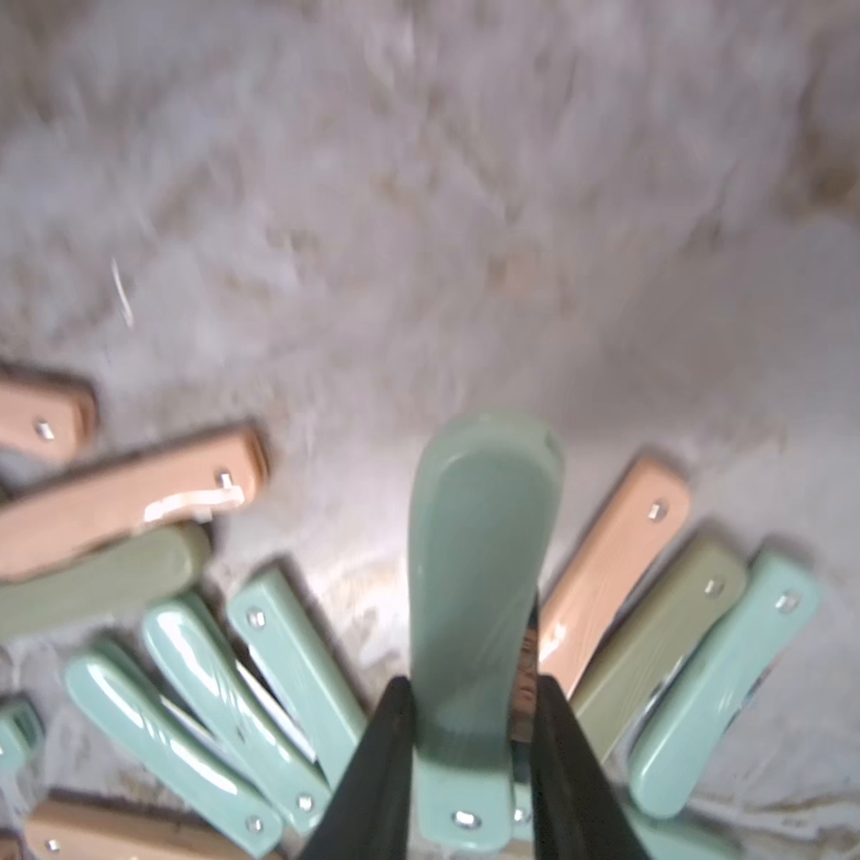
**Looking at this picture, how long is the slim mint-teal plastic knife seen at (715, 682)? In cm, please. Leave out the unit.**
9.6

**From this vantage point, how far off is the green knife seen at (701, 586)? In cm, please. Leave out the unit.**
15.3

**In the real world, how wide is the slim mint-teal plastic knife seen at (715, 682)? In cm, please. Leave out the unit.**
2.2

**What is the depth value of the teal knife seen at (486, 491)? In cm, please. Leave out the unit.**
6.9

